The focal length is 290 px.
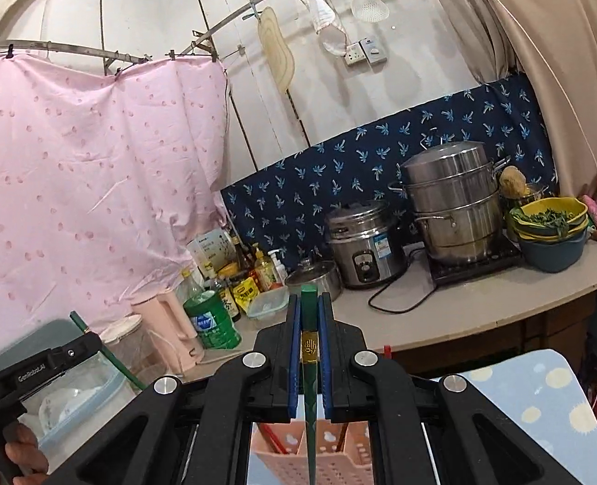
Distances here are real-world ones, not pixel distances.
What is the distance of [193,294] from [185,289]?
4.2 cm

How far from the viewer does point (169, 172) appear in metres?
1.045

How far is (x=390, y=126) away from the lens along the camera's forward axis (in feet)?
3.207

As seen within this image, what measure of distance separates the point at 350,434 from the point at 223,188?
120.7 cm

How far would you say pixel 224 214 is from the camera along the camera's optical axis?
134.7 cm

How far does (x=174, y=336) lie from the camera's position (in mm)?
723

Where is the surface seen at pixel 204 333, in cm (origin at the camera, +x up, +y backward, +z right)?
(-27.8, -81.7, -29.0)

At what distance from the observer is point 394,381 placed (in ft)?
0.223

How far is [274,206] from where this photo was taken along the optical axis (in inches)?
49.86

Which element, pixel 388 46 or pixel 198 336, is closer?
pixel 198 336

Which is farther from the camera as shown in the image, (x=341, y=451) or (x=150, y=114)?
(x=150, y=114)

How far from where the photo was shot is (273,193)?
48.87 inches

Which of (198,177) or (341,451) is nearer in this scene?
(341,451)

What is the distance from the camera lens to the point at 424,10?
0.855 m

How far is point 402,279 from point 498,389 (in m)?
0.553

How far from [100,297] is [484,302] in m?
1.035

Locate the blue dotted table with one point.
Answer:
(554,394)

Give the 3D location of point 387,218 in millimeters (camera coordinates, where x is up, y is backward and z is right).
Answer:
(78, -903, 289)
